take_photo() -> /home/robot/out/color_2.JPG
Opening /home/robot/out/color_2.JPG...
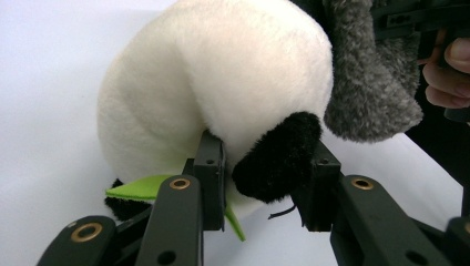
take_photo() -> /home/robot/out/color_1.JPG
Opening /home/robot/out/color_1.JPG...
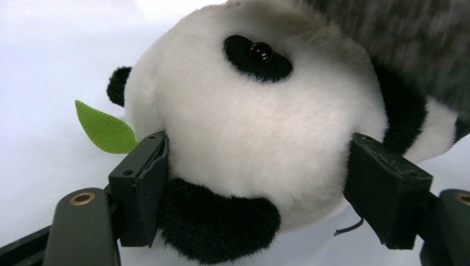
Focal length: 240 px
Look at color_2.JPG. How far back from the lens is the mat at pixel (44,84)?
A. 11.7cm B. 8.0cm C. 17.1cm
C.
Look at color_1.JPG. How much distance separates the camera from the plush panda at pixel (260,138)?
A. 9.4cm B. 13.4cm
A.
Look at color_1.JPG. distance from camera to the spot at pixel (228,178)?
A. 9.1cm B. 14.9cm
A.
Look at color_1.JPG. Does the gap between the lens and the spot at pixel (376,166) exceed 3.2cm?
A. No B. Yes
B.
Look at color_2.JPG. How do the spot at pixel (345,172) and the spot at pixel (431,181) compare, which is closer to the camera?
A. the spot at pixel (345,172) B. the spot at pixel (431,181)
A.
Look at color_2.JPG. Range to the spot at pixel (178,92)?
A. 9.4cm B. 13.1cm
A.
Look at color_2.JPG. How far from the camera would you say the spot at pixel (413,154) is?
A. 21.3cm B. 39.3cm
B.
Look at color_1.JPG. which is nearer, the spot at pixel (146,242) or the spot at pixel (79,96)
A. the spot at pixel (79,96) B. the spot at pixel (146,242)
B.
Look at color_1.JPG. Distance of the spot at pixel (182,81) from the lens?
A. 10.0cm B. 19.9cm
A.
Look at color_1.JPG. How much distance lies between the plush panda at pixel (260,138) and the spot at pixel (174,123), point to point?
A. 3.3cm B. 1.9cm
A.
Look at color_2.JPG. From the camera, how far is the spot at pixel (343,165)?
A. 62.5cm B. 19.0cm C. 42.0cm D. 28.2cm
D.
